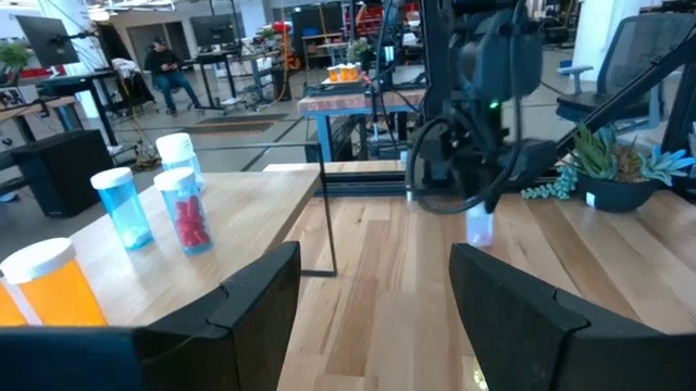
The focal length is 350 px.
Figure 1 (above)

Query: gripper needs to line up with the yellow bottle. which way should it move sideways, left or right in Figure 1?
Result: left
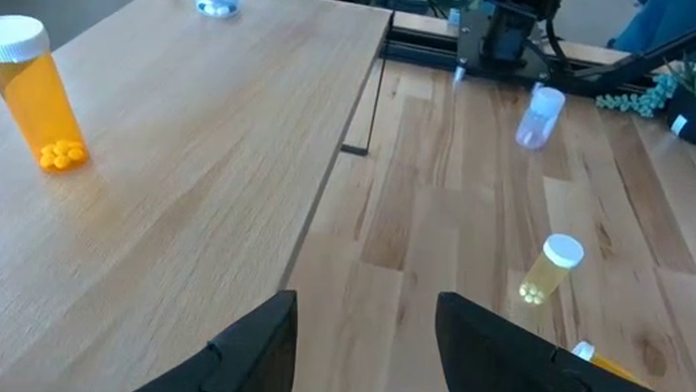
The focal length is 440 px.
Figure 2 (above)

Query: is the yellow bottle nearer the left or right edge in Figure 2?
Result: right
